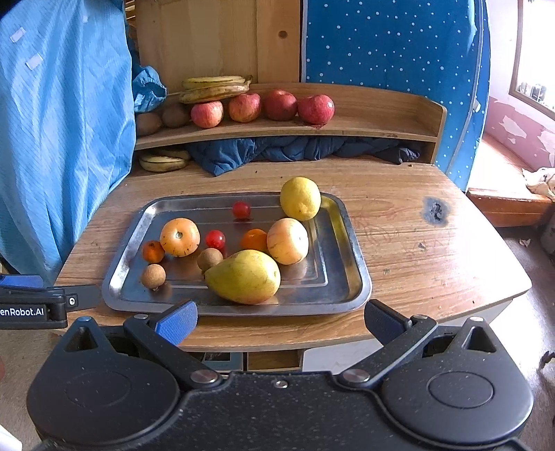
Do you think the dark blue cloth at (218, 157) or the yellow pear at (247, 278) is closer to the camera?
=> yellow pear
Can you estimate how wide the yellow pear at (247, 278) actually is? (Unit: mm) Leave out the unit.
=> 63
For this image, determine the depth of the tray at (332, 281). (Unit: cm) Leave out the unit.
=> 27.8
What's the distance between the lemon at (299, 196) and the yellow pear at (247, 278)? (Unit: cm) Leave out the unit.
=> 13.7
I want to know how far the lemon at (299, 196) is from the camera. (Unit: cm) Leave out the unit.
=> 31.7
